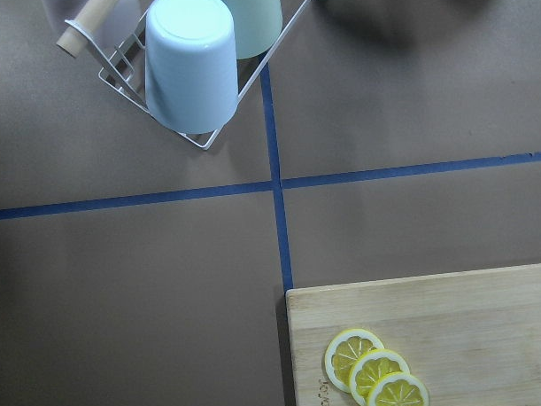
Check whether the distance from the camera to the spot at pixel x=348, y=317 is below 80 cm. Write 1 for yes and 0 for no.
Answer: 1
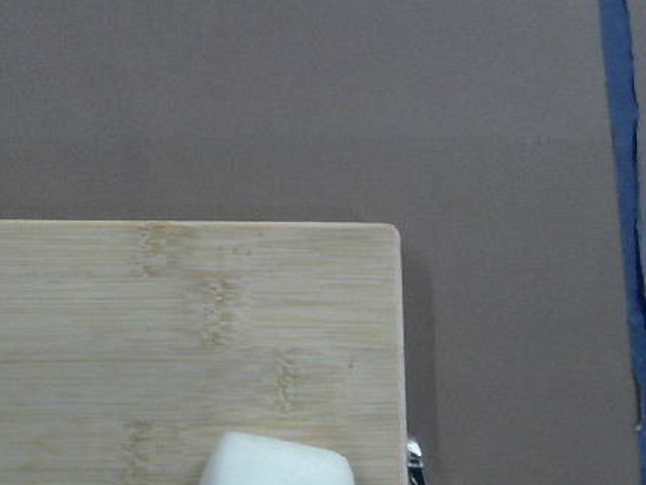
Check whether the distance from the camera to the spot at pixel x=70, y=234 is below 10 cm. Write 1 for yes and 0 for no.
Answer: 0
